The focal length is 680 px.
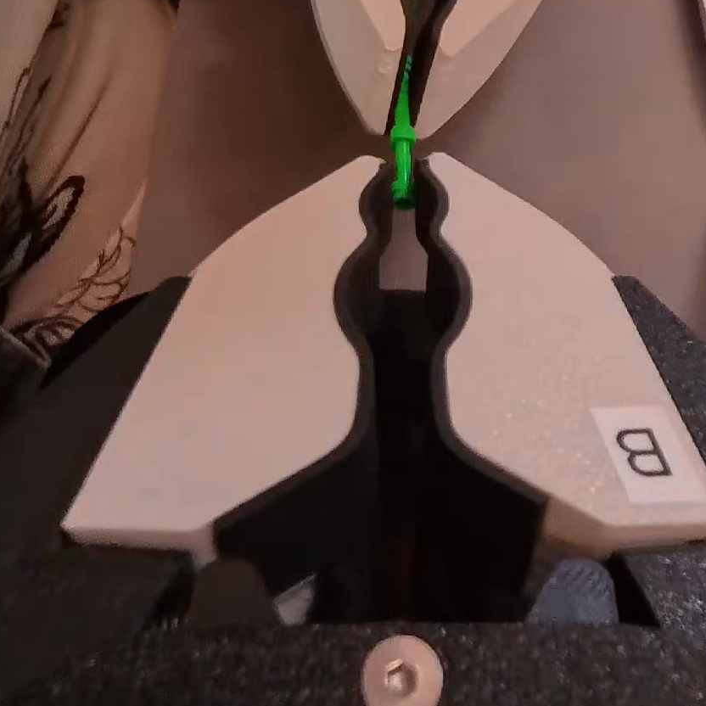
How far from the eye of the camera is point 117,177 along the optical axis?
0.804 feet

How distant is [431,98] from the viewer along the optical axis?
13.6 centimetres

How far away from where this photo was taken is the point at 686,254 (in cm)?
18.1

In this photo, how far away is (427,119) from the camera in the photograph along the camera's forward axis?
13.9 centimetres

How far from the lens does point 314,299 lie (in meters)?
0.09
